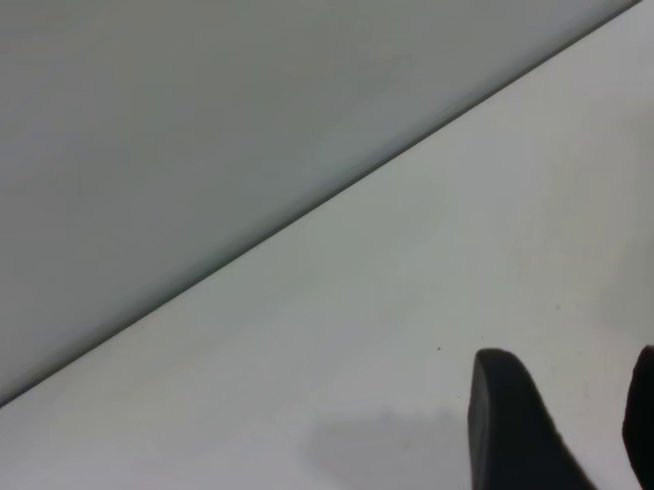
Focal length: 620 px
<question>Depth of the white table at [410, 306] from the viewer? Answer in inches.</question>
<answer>About 15.5 inches.</answer>
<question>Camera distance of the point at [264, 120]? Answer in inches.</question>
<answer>About 14.6 inches.</answer>
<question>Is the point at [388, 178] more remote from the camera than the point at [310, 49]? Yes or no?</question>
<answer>Yes.</answer>
